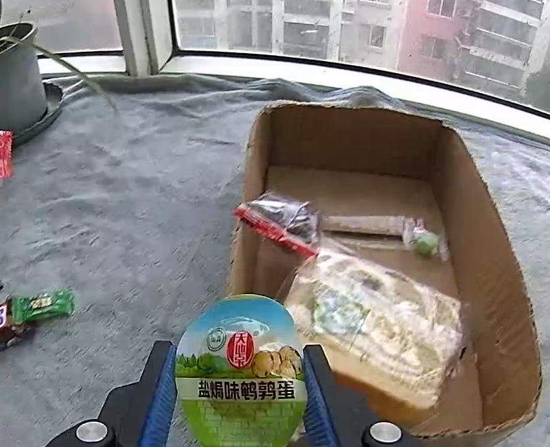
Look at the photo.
### Looking at this photo, what's the depth of the point at <181, 268>?
Around 11.6 inches.

### I need to know which of the point at <373, 329> and the point at <447, 184> is farther from the camera.
Farther: the point at <447, 184>

### Which of the point at <538, 419> or the point at <184, 71> is the shorter distance from the camera?
It looks like the point at <538, 419> is nearer.

### Between the point at <447, 184> and the point at <538, 419>, how far is it?
Roughly 8.1 inches.

### What's the z-distance of the point at <287, 56> from the camera?
Looks like 19.7 inches.

### what depth is the point at <95, 12> at
I'd say 19.0 inches.

